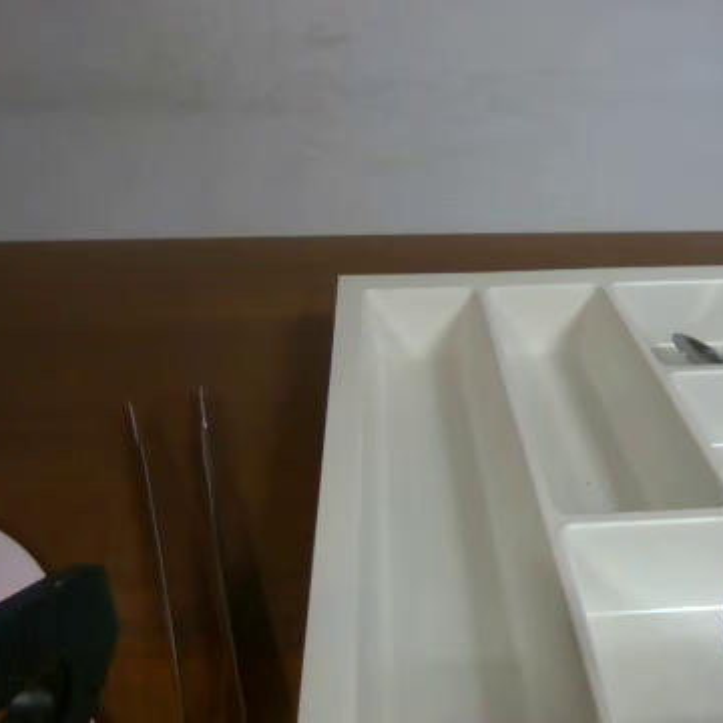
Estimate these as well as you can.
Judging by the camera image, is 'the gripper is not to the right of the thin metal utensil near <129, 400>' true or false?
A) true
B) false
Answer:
B
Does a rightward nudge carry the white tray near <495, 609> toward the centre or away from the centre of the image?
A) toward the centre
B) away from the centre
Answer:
B
